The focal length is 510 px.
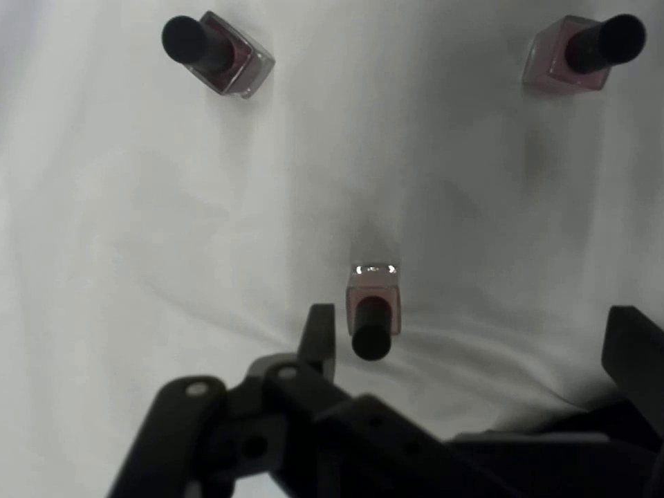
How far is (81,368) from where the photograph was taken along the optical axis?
32.2 centimetres

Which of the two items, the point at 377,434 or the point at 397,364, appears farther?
the point at 397,364

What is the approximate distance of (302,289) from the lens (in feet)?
0.96

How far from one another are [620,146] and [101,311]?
0.31 m

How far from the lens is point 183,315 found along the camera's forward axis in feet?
1.00

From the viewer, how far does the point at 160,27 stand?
0.27 m

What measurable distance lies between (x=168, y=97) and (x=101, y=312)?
13.2 centimetres

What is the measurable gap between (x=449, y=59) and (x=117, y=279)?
22.3 centimetres

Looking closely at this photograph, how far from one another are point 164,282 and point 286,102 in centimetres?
12.5

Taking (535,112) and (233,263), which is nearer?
(535,112)

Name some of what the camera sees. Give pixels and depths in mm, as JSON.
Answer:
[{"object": "pale pink polish bottle", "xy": [373, 283], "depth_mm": 247}, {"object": "dark plum bottle", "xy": [235, 63], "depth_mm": 225}, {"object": "mauve-pink bottle", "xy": [564, 58], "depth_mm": 216}]

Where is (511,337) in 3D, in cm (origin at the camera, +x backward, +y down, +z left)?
(-28.5, 5.1, -10.4)

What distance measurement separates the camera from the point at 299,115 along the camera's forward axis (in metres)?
0.28

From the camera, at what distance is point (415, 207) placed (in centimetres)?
27.7

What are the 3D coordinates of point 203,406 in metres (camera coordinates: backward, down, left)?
(-0.103, 0.031, 0.025)

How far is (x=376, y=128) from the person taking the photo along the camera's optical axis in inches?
10.69

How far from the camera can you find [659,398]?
12.3 centimetres
